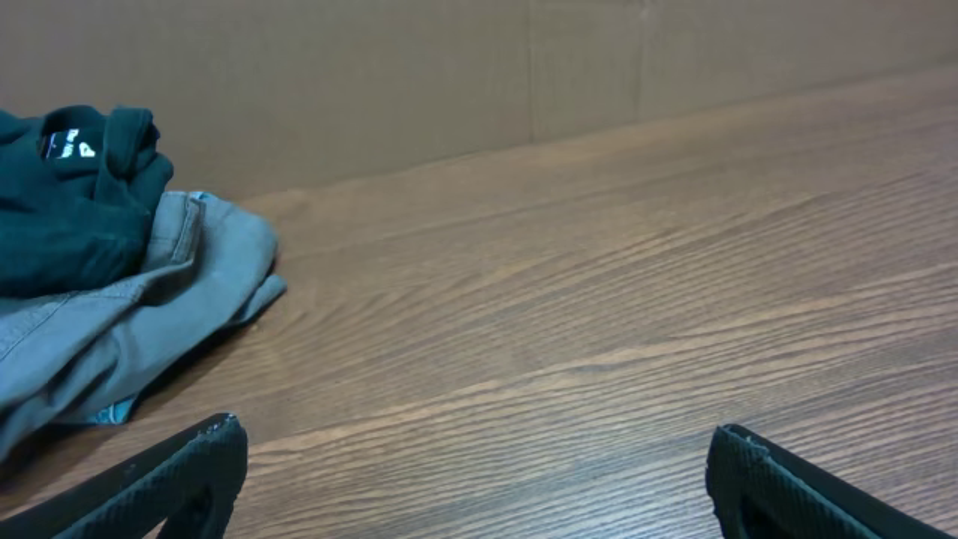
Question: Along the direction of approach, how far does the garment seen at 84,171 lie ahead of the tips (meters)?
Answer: 0.25

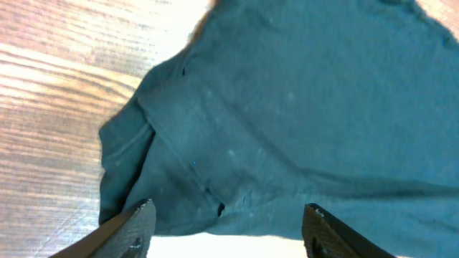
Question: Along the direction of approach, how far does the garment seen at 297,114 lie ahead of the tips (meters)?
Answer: 0.14

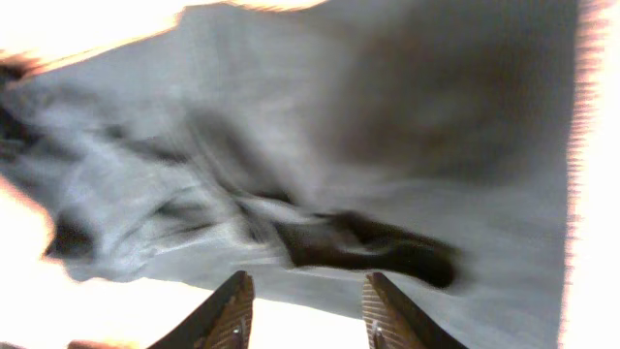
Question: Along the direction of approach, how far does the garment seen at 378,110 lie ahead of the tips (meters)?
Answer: 0.07

